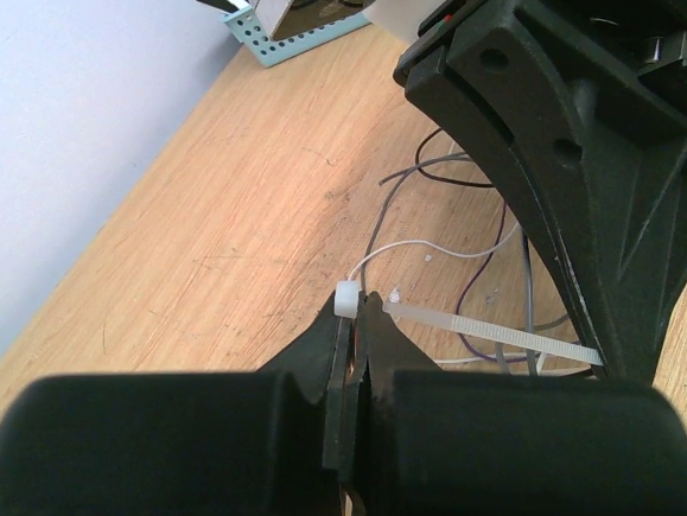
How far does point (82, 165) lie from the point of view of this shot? Its depth is about 0.607 m.
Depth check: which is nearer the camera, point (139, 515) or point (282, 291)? Point (139, 515) is closest.
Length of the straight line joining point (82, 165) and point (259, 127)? I'd say 0.258 m.
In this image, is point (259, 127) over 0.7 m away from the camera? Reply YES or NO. NO
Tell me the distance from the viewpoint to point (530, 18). 0.112 m.
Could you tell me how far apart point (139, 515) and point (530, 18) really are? Estimated: 0.126 m.
